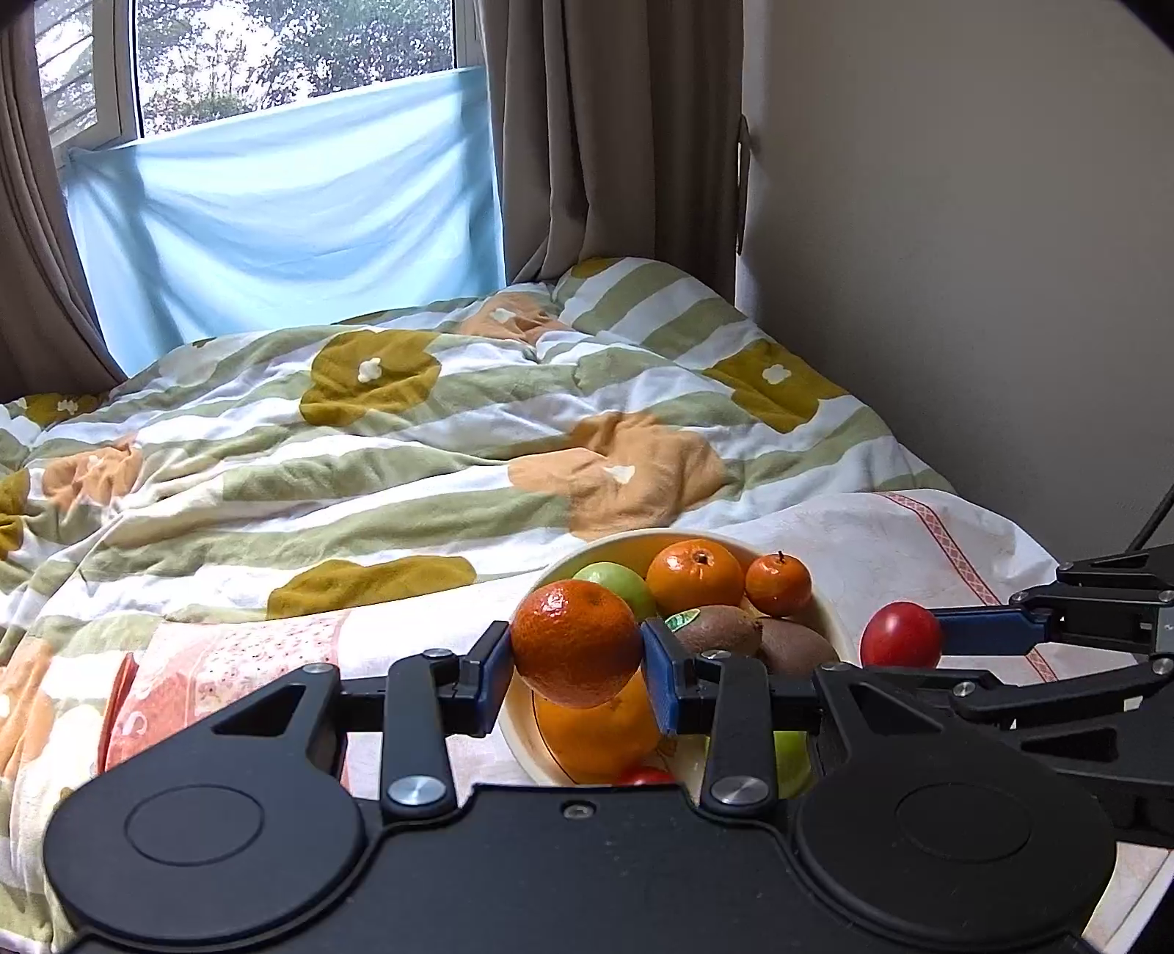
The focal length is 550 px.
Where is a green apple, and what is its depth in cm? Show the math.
Position in the image: (613, 571)
Opposite edges: (590, 565), (656, 610)
Apparent span = √((656 - 590)² + (610 - 565)²) = 80 px
Physical span ≈ 4.5 cm
Distance from the camera = focal length · physical span / apparent span = 550 · 4.5 / 80 = 30.9 cm
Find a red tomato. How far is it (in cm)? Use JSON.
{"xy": [902, 634], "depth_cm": 16.0}
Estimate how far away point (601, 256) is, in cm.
113.9
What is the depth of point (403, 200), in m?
1.19
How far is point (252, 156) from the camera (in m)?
0.96
